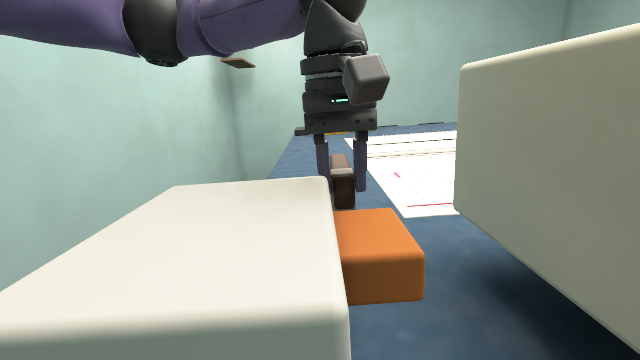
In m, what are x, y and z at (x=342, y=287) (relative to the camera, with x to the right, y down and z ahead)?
(0.008, 0.039, 0.110)

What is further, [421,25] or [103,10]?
[421,25]

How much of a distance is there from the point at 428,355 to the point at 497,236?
15.2cm

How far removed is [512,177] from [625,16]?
11.365ft

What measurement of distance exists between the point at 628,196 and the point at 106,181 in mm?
1505

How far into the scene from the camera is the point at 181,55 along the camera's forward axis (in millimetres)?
360

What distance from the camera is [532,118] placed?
0.27 meters

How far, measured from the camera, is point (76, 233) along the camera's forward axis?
3.513 ft

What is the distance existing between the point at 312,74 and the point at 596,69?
0.21 meters

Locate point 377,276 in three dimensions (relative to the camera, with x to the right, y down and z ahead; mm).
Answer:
(30, 50, 154)

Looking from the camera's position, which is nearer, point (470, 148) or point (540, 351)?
point (540, 351)

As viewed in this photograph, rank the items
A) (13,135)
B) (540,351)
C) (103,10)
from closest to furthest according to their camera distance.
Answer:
(540,351) → (103,10) → (13,135)

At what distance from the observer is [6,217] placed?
32.98 inches

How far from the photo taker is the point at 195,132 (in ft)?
7.16

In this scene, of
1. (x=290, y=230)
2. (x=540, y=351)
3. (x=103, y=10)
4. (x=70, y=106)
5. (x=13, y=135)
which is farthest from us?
(x=70, y=106)

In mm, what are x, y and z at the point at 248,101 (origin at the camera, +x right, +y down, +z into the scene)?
(-764, -839, 3200)

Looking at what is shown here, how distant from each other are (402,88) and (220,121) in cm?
189.9

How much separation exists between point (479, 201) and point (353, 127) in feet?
0.67

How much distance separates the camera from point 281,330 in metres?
0.10

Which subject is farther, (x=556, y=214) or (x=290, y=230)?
(x=556, y=214)

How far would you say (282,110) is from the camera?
10.597 feet

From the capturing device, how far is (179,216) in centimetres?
18.7

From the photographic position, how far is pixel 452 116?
3.28 metres
